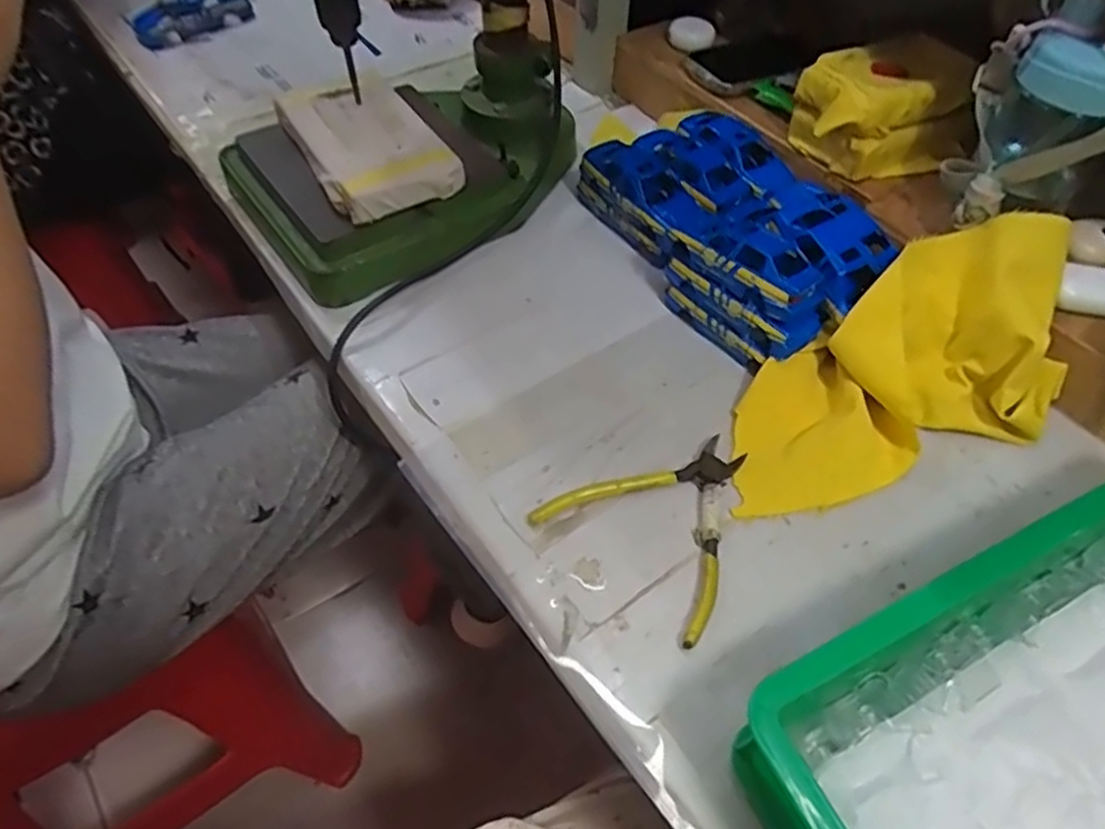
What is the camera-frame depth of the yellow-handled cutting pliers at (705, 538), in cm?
49.1
